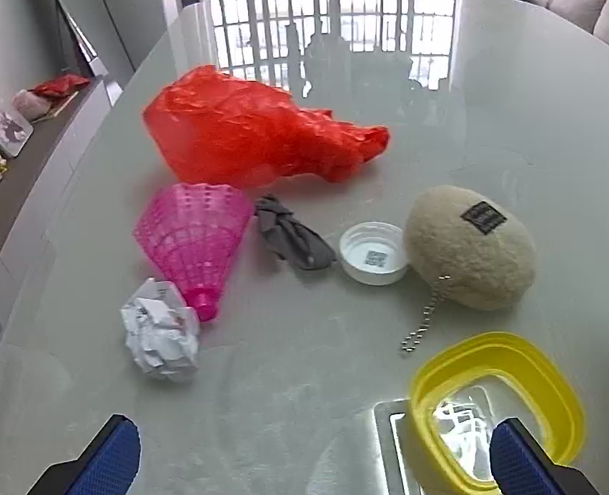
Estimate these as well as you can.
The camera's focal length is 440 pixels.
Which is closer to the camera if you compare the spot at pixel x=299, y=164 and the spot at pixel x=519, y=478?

spot at pixel x=519, y=478

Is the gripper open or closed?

The gripper is open.

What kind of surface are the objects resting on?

A shiny, pale tabletop

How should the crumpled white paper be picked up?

Grip it lightly around its sides so that it doesn't get squashed further.

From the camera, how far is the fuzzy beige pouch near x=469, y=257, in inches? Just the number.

7.5

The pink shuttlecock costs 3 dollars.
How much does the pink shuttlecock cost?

It costs 3 dollars.

